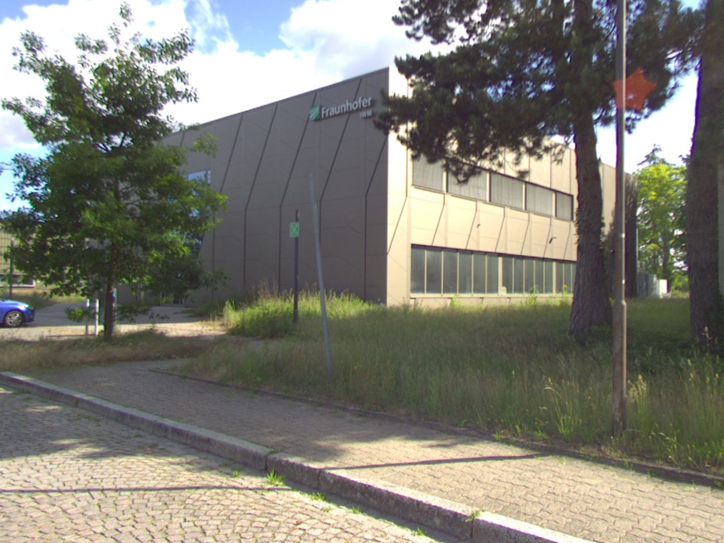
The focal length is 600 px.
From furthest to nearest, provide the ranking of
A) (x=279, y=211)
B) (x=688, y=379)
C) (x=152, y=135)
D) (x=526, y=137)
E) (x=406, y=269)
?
(x=279, y=211) → (x=406, y=269) → (x=152, y=135) → (x=526, y=137) → (x=688, y=379)

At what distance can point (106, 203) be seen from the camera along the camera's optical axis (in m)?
12.6

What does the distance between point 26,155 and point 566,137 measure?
11.2 metres

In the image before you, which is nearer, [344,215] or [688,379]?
[688,379]

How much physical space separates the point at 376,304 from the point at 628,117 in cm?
1916

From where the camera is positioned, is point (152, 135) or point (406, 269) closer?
point (152, 135)

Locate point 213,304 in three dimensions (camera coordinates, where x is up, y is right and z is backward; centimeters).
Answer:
(-145, -656, -2706)

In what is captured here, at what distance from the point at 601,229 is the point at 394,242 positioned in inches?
458

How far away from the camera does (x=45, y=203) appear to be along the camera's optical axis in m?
12.5

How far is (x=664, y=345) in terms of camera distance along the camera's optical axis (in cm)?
1186

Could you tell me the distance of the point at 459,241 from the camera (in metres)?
27.9

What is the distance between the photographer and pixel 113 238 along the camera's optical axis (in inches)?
452

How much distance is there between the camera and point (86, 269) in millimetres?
14668

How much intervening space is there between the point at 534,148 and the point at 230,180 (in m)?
23.8

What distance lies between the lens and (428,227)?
26.0 m

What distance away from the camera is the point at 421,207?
25703 mm

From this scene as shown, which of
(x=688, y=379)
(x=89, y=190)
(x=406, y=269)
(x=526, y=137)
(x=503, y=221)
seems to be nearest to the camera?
(x=688, y=379)

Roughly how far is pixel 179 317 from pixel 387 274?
9.91 meters

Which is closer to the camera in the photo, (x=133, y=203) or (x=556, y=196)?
(x=133, y=203)

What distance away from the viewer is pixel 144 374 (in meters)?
9.82

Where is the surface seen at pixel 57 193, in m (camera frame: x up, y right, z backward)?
(1.49, -5.95, -11.98)

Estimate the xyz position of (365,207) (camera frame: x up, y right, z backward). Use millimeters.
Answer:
(2575, 180, -24921)

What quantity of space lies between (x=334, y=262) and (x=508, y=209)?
10534mm
